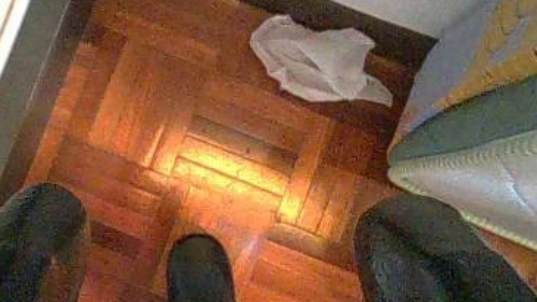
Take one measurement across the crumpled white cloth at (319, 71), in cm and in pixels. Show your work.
True span ~ 8.1 cm
Edge pixels: (314, 101), (328, 29)
Span in pixels = sqrt((328 - 314)**2 + (101 - 29)**2) = 73 px
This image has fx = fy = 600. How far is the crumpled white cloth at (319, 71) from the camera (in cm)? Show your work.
Distance from the camera = focal length * true span / span in pixels = 600 * 8.1 / 73 = 66.6 cm
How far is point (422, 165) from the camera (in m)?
0.53
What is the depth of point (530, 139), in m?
0.36
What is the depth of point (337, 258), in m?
0.68
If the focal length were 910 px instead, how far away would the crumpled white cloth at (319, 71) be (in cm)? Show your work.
Distance from the camera = focal length * true span / span in pixels = 910 * 8.1 / 73 = 101.0 cm
